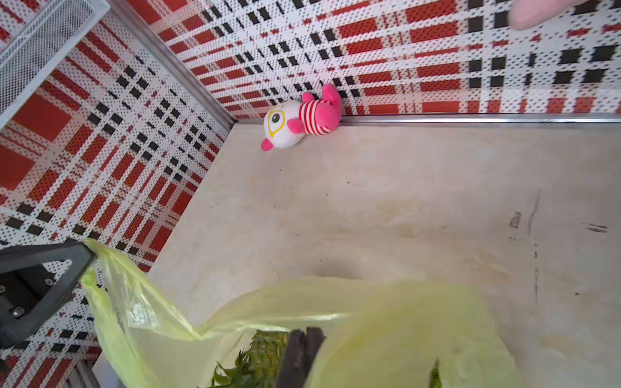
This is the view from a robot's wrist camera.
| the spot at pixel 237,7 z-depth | 51.0 centimetres |
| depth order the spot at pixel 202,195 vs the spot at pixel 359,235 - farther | the spot at pixel 202,195 |
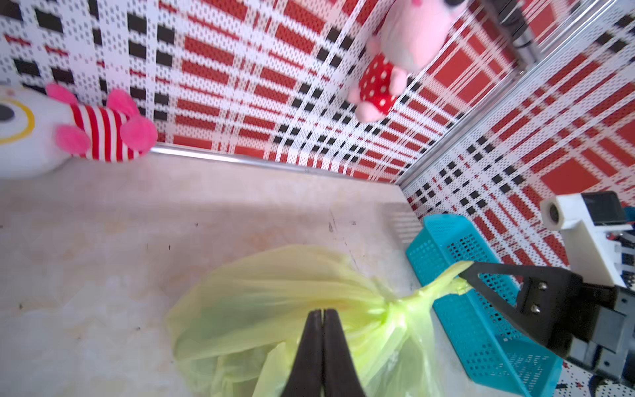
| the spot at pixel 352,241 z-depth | 51.2 centimetres |
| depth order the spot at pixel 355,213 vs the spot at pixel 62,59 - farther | the spot at pixel 355,213 |
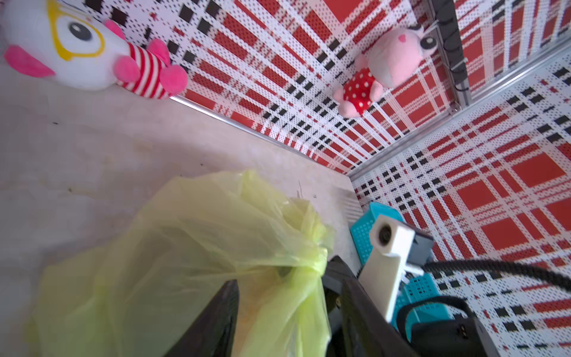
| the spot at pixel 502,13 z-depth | 44.6 centimetres |
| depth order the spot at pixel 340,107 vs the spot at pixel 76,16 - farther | the spot at pixel 340,107 |
